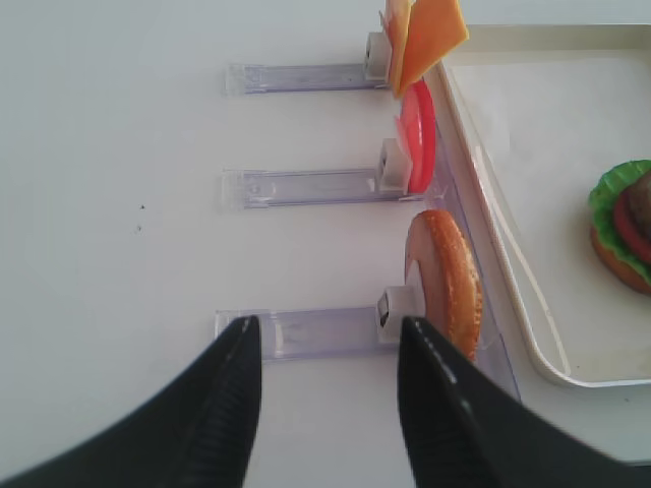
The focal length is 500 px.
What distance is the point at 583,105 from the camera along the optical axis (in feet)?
1.338

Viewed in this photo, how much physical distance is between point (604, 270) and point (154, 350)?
290mm

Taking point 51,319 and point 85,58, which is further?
point 85,58

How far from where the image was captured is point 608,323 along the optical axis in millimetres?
304

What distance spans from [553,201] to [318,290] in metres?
0.179

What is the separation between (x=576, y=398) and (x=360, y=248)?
154mm

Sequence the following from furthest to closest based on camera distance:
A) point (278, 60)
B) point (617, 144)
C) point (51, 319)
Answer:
1. point (278, 60)
2. point (617, 144)
3. point (51, 319)

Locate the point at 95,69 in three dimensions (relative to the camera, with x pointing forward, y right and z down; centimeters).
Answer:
(44.7, -20.6, -13.5)

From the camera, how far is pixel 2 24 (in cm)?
48.1

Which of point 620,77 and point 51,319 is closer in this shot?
point 51,319

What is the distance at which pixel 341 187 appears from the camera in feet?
1.223

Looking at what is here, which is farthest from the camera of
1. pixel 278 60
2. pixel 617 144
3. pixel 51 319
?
pixel 278 60

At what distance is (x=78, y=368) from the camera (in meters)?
0.307

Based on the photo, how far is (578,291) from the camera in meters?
0.318

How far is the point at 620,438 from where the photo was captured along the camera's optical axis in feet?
0.872

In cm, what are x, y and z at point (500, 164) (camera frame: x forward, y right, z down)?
(37.8, 13.2, -4.3)

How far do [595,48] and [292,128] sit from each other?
277mm

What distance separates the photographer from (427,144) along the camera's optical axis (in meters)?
0.314

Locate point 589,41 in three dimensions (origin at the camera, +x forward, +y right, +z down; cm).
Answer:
(44.0, 23.0, -15.8)

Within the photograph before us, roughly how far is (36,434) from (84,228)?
5.42 inches

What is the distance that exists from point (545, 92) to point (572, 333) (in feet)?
0.700

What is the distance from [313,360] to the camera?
30.0cm
